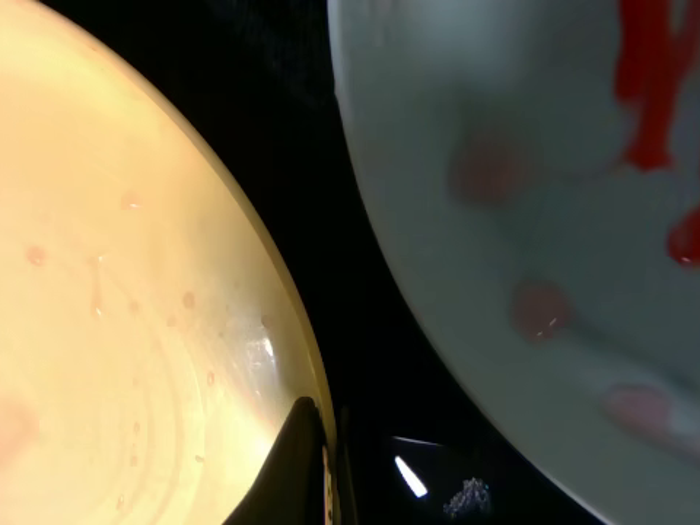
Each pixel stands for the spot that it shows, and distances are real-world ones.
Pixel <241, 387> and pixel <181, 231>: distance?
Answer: 3.6 centimeters
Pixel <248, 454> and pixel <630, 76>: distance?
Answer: 10.1 centimeters
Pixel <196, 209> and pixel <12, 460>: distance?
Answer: 8.7 centimeters
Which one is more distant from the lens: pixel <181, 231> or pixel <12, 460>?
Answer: Pixel <12, 460>
